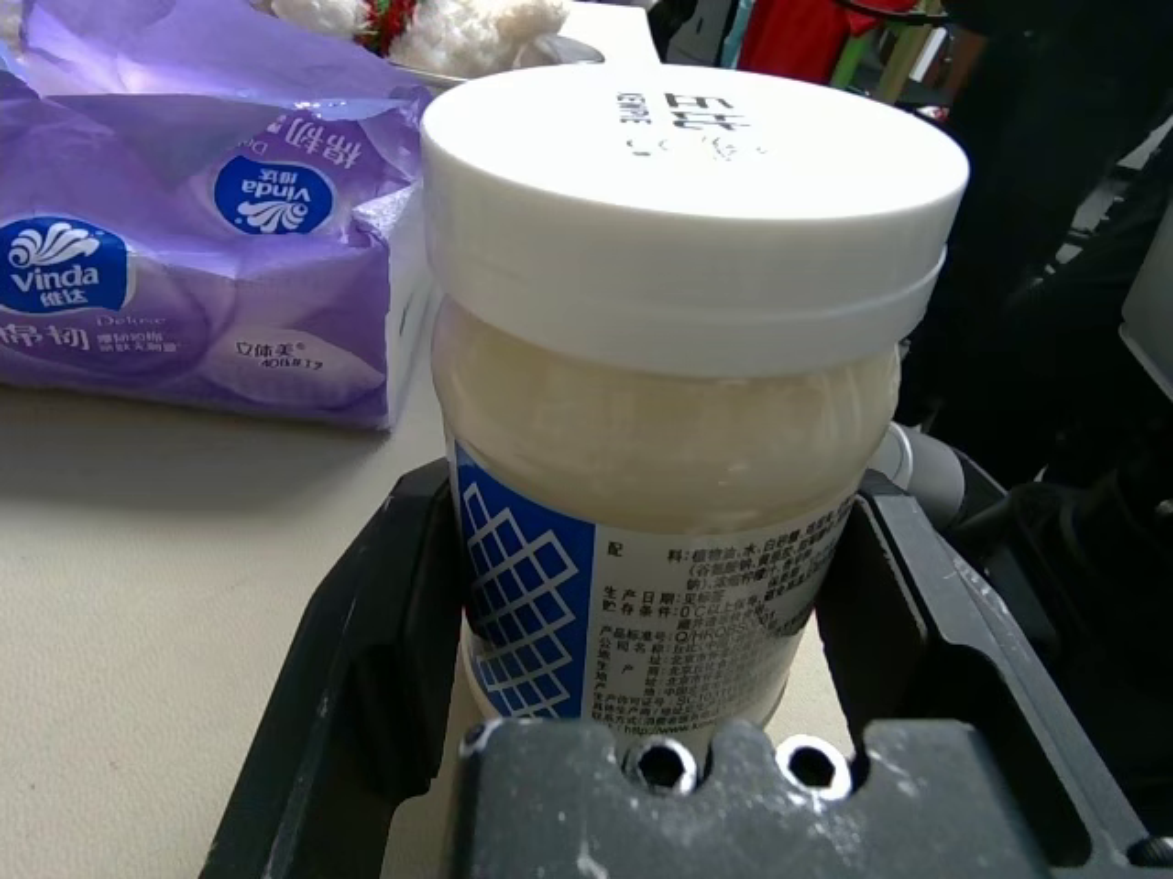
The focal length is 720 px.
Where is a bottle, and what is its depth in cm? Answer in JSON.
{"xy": [682, 266], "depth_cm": 5.6}
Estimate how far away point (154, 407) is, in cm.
17.1
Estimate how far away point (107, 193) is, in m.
0.148
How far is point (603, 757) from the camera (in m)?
0.059
